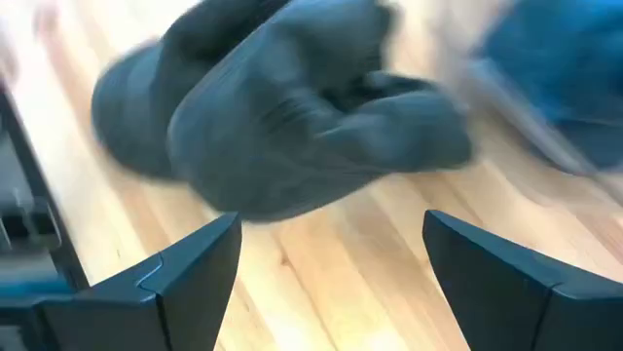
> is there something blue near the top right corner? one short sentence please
yes, there's something blue up there.
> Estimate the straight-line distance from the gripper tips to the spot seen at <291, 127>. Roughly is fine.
84 mm
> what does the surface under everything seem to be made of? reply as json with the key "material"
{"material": "wood"}
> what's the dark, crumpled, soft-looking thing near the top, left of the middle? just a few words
a bunched-up piece of dark fabric
